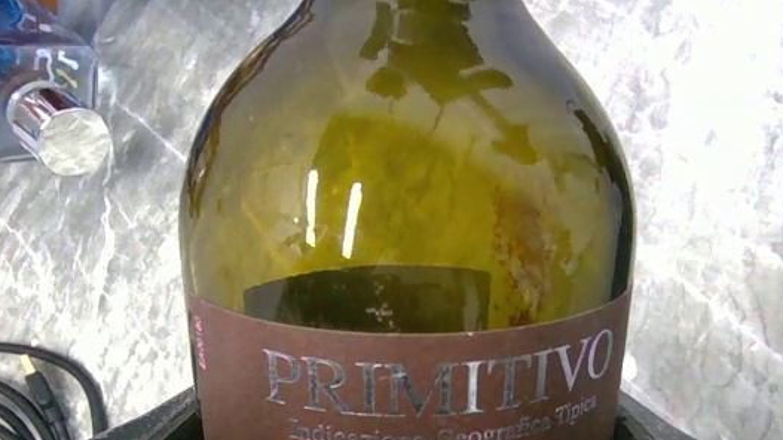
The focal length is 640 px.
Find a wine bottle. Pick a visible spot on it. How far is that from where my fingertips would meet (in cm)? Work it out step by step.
Where the fingertips would meet: pixel (419, 387), depth ≈ 14.9 cm
Wine bottle: pixel (409, 219), depth ≈ 7.7 cm
Ahead = object depth - fingertip depth = 7.7 - 14.9 = -7.2 cm
Right of the fingertips ≈ 0.2 cm
Down from the fingertips ≈ -2.8 cm
Distance = √(ahead² + right² + down²) = √((-7.2)² + 0.2² + (-2.8)²) = 7.7 cm
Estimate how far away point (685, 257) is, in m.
0.294
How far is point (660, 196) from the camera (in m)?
0.307
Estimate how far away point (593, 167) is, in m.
0.089
